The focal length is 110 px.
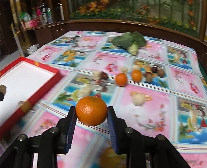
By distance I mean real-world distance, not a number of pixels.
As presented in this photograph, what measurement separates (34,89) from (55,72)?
0.076 meters

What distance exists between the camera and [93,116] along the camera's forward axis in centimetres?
9.5

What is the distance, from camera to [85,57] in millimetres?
373

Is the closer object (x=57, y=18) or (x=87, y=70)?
(x=87, y=70)

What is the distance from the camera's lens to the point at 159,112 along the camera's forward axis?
202mm

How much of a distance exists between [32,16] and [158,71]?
212.8 cm

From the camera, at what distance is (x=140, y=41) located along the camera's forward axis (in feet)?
1.239

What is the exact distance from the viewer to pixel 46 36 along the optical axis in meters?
1.291

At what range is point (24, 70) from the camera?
0.313 meters

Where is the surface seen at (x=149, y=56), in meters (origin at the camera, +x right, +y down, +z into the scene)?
(0.176, -0.100, 0.375)

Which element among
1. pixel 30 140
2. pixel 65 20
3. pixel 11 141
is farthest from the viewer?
pixel 65 20

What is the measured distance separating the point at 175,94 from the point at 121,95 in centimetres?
14.6

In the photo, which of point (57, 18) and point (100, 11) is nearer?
point (100, 11)

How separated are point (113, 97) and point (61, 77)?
0.155 metres

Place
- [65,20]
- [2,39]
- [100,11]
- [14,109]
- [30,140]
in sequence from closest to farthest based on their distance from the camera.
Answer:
1. [30,140]
2. [14,109]
3. [100,11]
4. [65,20]
5. [2,39]

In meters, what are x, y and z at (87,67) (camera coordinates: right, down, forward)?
(-0.049, -0.049, 0.322)

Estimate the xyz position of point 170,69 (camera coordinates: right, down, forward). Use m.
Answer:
(0.230, -0.048, 0.317)

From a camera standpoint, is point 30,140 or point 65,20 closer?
point 30,140

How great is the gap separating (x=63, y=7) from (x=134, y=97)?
1465mm

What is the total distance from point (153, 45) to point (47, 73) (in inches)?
16.77

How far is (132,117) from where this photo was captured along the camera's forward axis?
7.75 inches

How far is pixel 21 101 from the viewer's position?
214mm

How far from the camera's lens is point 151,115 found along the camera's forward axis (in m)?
0.198
